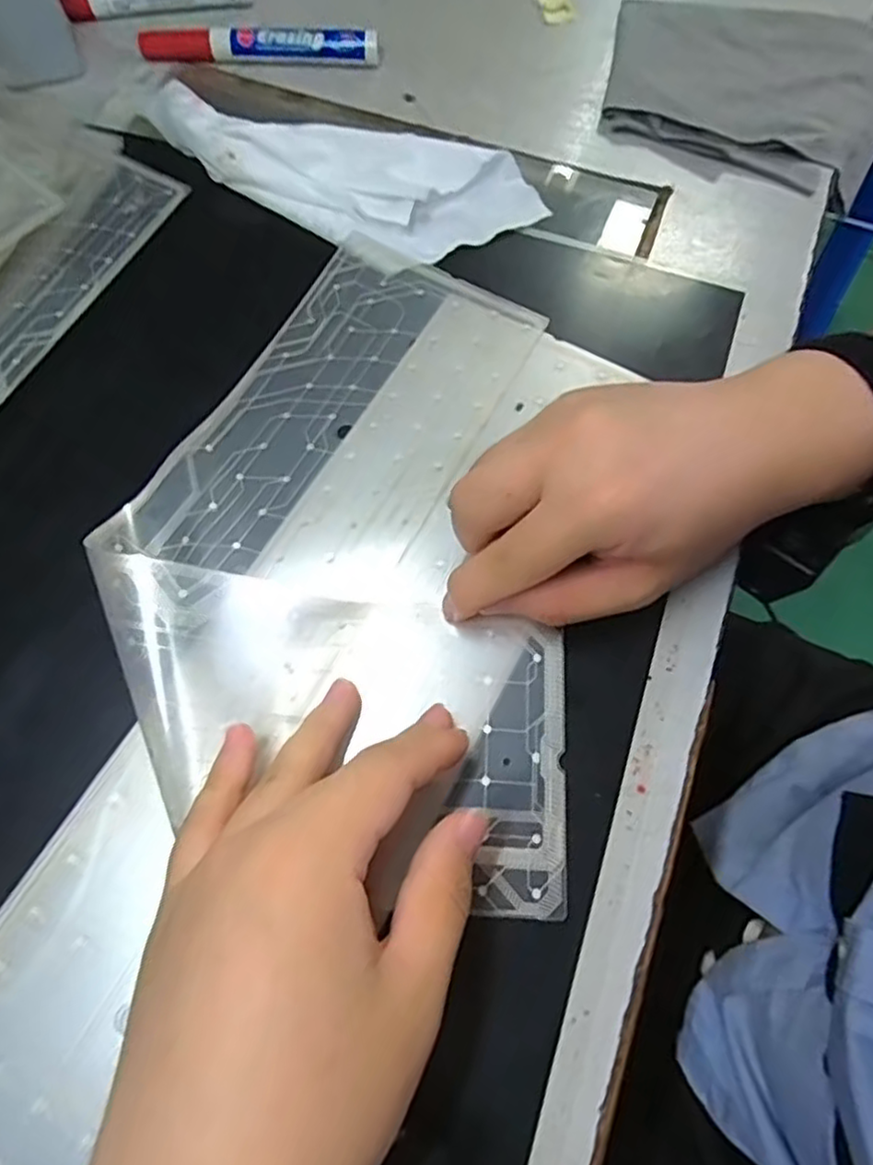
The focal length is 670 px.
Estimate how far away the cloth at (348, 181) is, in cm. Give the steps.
Edges: (151, 123), (549, 210)
Physical span across the line of sight ≈ 21.3 cm
Apparent span = √((549 − 151)² + (210 − 123)²) = 407 px
Distance = focal length × physical span / apparent span = 670 × 21.3 / 407 = 35.1 cm
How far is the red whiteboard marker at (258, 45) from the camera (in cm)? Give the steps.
Edges: (137, 43), (379, 48)
Physical span across the line of sight ≈ 14.2 cm
Apparent span = √((379 − 137)² + (48 − 43)²) = 242 px
Distance = focal length × physical span / apparent span = 670 × 14.2 / 242 = 39.3 cm
